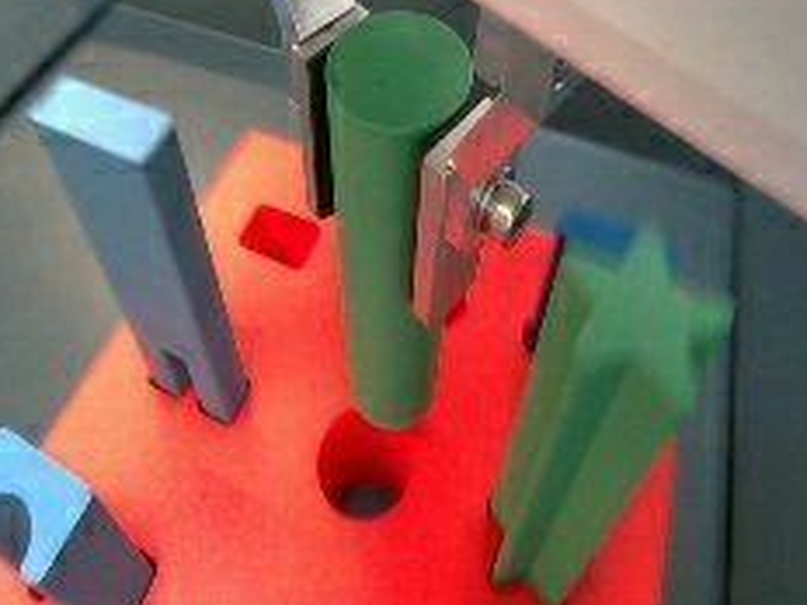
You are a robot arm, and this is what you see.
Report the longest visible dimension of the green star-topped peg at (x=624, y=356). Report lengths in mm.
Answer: 102 millimeters
